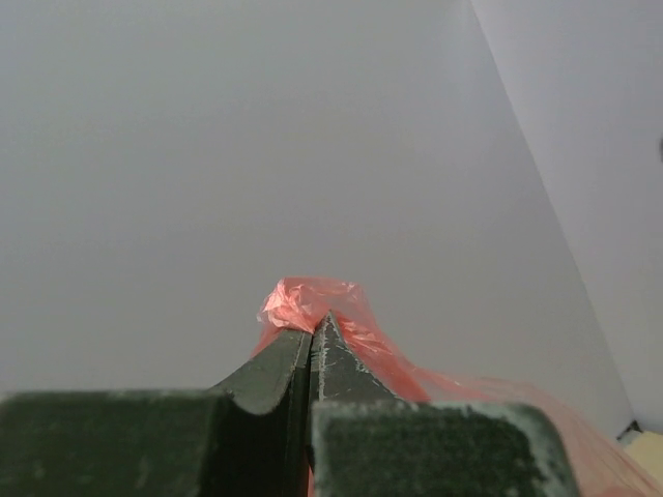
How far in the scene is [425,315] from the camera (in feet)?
2.20

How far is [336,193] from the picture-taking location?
0.62 m

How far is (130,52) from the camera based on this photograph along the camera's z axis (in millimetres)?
512

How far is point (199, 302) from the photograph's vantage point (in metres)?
0.55

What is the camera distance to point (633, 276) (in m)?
0.70

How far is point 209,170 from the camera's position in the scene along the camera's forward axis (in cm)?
56.1

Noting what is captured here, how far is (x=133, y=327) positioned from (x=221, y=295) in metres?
0.12

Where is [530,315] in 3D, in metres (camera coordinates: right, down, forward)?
(0.357, 0.117, 0.743)

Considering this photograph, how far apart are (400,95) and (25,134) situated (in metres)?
0.52

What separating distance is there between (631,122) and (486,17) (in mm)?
327

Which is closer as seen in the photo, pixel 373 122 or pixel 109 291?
pixel 109 291

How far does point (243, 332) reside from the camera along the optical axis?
571mm

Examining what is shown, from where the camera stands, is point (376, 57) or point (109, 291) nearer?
point (109, 291)

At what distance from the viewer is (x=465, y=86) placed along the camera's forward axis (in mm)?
708

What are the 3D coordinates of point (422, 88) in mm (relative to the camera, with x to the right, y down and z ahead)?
(141, -274, 675)

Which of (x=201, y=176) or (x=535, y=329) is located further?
(x=535, y=329)

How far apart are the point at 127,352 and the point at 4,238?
0.20m
